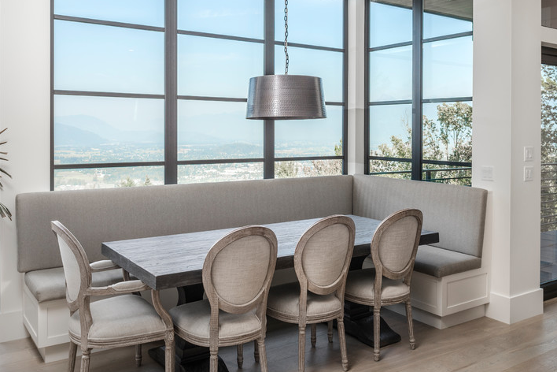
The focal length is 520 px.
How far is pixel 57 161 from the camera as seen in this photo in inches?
150

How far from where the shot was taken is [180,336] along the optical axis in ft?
8.96

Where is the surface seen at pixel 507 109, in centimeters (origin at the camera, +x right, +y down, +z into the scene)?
(168, -56, 376)

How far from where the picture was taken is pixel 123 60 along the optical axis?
400 centimetres

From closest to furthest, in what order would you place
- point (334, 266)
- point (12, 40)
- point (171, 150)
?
point (334, 266), point (12, 40), point (171, 150)

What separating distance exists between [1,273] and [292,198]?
2.25m

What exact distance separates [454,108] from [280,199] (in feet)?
5.45

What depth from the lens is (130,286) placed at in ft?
8.58

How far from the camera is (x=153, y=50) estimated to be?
13.5 ft

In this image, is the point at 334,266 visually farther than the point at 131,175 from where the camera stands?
No

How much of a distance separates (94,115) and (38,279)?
1.27 metres

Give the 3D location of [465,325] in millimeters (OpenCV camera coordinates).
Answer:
(1363, 1016, 3825)

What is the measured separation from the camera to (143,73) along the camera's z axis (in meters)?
4.09

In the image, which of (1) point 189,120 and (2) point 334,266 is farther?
(1) point 189,120

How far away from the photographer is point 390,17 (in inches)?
193

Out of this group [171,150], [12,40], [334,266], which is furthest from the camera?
[171,150]

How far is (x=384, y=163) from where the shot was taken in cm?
509

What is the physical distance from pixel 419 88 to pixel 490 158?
104 cm

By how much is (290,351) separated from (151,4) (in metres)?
2.79

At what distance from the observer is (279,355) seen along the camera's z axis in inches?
131

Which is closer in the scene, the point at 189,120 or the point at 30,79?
the point at 30,79

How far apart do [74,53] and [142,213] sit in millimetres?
1271

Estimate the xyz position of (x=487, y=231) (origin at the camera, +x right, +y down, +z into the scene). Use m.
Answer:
(1.59, 0.34, 3.95)
